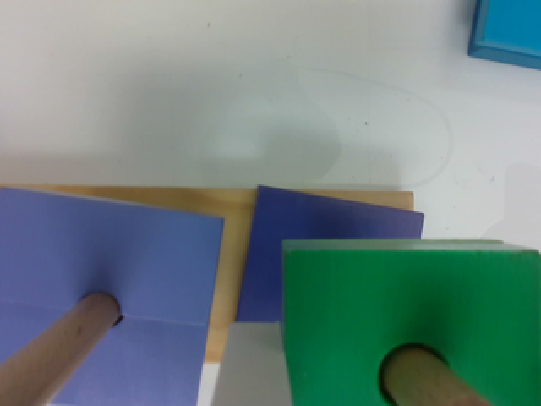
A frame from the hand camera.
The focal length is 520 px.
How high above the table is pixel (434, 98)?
approximately 0 mm

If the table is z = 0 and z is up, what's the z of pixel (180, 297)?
approximately 88 mm

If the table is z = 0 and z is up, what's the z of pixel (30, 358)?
approximately 155 mm

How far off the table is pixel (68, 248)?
approximately 91 mm

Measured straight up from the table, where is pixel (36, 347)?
approximately 148 mm

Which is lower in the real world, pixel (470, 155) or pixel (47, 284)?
pixel (470, 155)

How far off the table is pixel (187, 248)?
approximately 89 mm

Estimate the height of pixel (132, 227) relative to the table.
approximately 90 mm

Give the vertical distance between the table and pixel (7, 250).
approximately 91 mm

